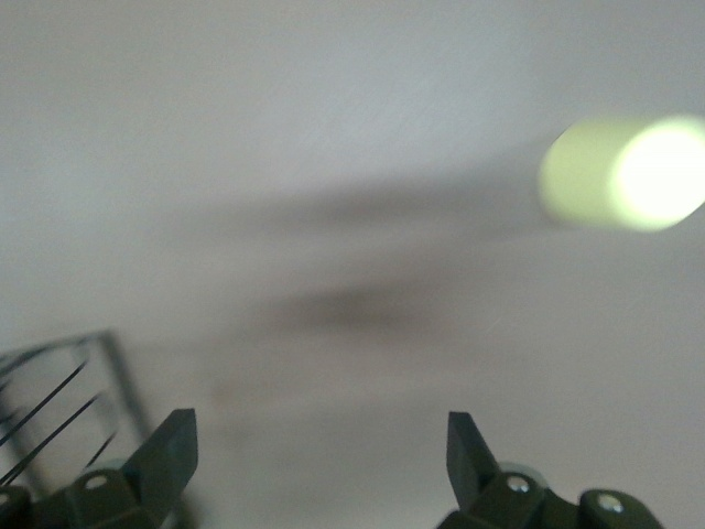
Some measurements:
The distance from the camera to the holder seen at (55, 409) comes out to 38.6 cm.
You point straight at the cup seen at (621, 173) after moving 15.9 cm right and 10.2 cm up.
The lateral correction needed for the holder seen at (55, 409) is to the left.
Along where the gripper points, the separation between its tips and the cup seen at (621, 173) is 8.1 cm.
